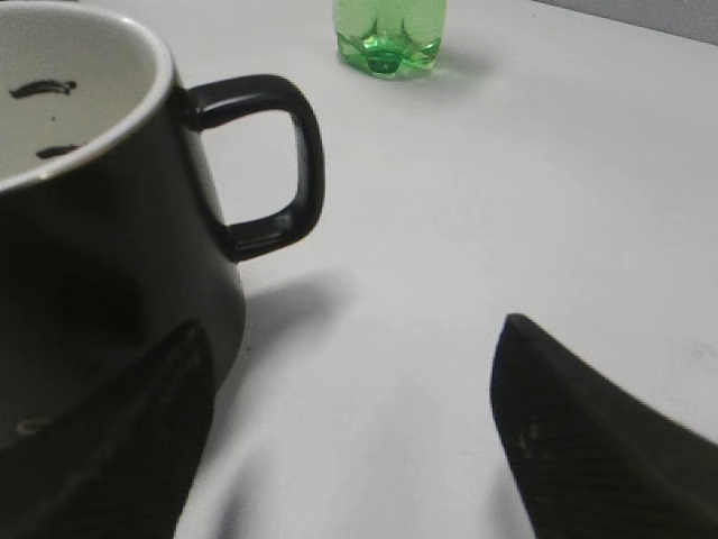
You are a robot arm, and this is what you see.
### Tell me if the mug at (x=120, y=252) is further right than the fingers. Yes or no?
No

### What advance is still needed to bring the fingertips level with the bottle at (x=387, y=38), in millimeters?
219 millimeters along the approach axis.

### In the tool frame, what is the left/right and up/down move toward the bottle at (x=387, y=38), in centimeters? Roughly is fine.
It's 2 centimeters right and 5 centimeters up.

